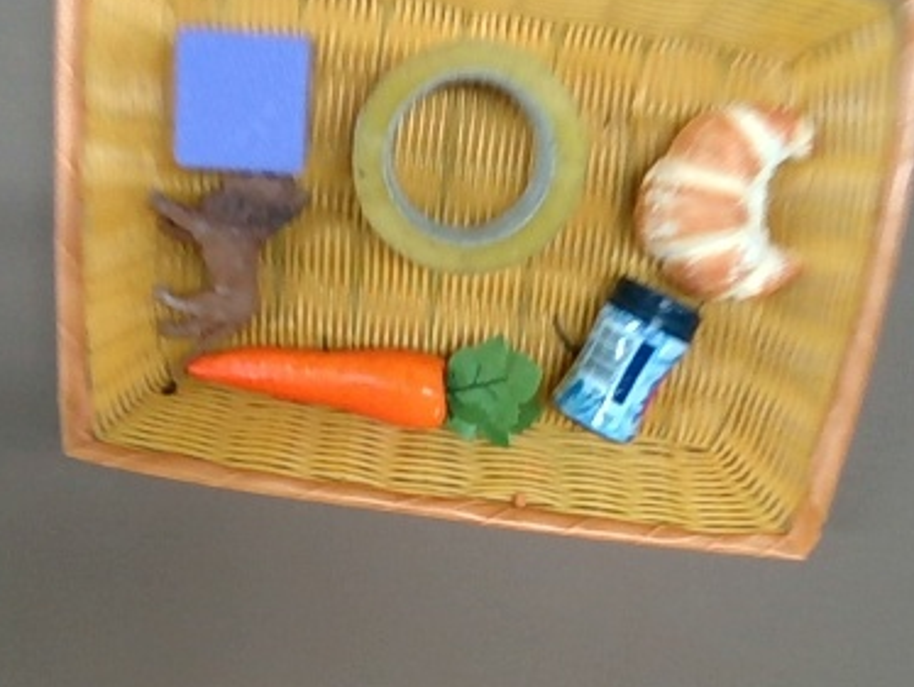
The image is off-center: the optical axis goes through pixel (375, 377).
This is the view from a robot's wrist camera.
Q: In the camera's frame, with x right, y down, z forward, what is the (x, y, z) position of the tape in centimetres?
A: (6.4, -6.9, 47.4)
